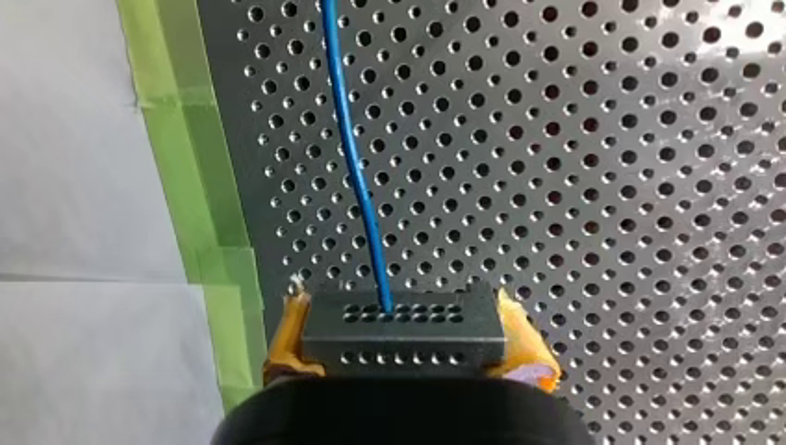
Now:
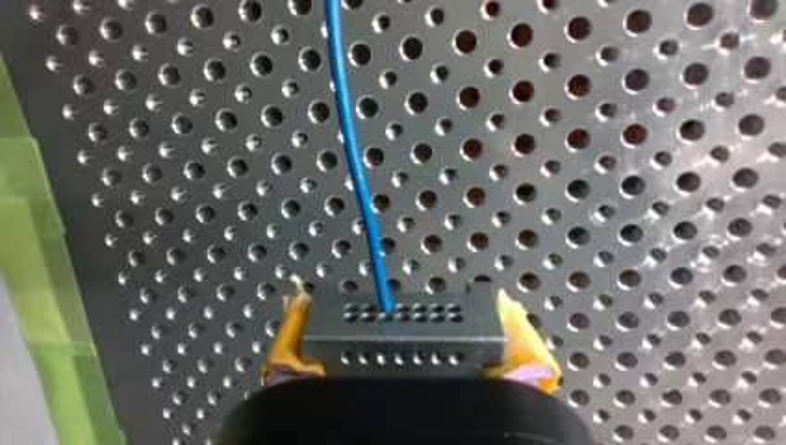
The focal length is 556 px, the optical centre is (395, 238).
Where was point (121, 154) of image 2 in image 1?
[312, 259]
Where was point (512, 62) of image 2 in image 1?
[584, 210]
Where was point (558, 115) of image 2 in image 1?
[613, 242]
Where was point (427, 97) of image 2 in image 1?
[527, 229]
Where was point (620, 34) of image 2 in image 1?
[653, 196]
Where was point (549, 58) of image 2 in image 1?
[607, 207]
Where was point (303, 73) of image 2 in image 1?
[445, 212]
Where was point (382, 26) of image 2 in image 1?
[499, 185]
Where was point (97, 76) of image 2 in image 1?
[304, 211]
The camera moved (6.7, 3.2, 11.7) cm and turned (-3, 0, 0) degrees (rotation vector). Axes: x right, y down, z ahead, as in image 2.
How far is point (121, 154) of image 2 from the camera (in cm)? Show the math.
In image 1: (312, 259)
Lens distortion: small
Corrected for the turn = (312, 259) rotated by (3, 0, 0) degrees = (312, 230)
Shift in x = 312 − 121 = 191 px
Pixels from centre = 312 − 395 = -83 px
Depth = (focal length × move right − pixels from centre × move ahead) ÷ shift = (556 × 6.7 − (-83) × 11.7) ÷ 191 = (3725.2 − (-971.1)) ÷ 191 = 4696.3 ÷ 191 = 24.6 cm
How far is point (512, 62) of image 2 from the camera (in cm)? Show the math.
In image 1: (584, 210)
Lens distortion: small
Corrected for the turn = (584, 210) rotated by (3, 0, 0) degrees = (585, 181)
Shift in y = 181 − 62 = 119 px
Pixels from centre = 181 − 238 = -57 px
Depth = (focal length × move down − pixels from centre × move ahead) ÷ shift = (556 × 3.2 − (-57) × 11.7) ÷ 119 = (1779.2 − (-666.9)) ÷ 119 = 2446.1 ÷ 119 = 20.6 cm
